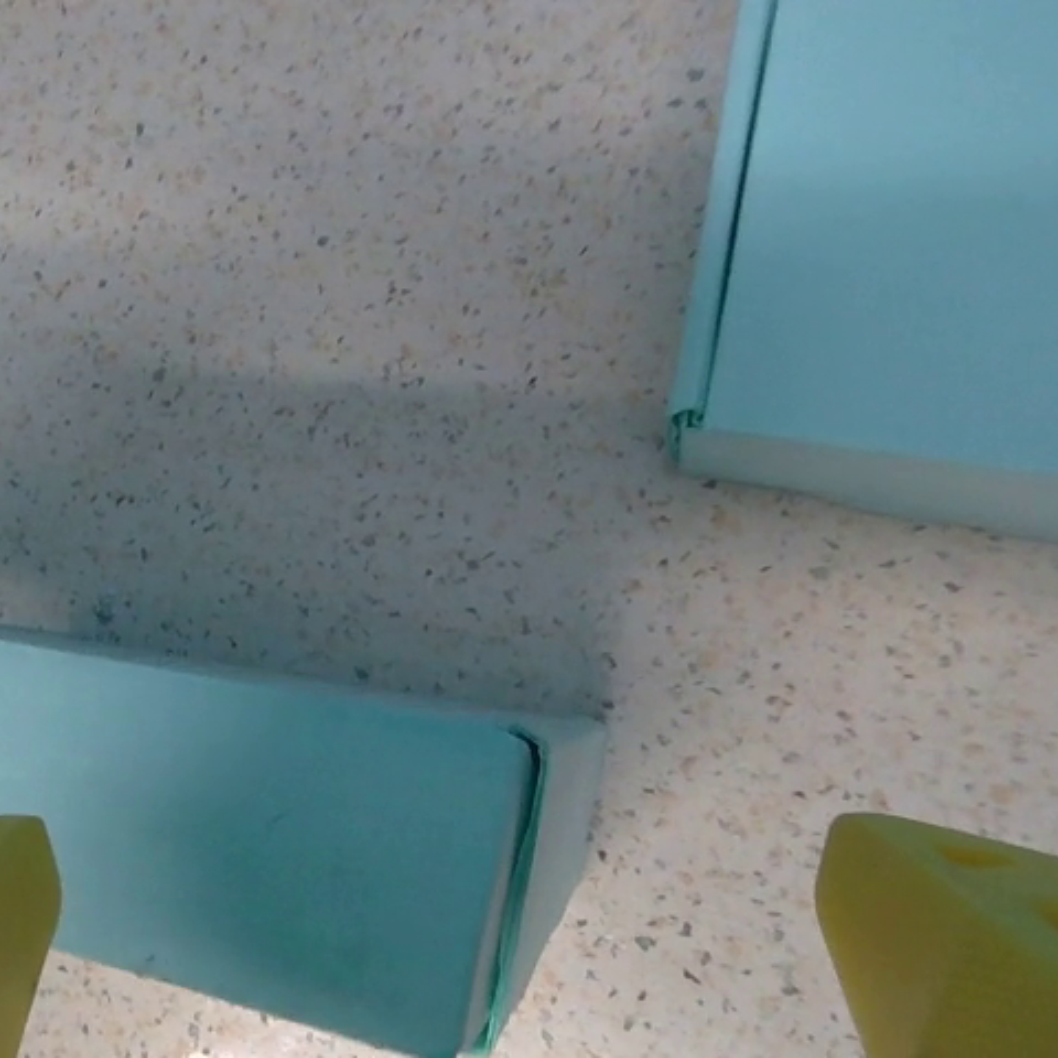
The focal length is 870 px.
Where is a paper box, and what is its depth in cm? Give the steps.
Pixel: (347, 860)
Endpoints: (160, 976), (207, 671)
Apparent span = √((207 − 160)² + (976 − 671)²) = 309 px
True span ≈ 4.2 cm
Distance = focal length × true span / apparent span = 870 × 4.2 / 309 = 11.8 cm
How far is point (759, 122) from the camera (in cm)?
17.9
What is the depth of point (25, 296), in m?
0.278
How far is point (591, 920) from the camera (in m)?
0.203
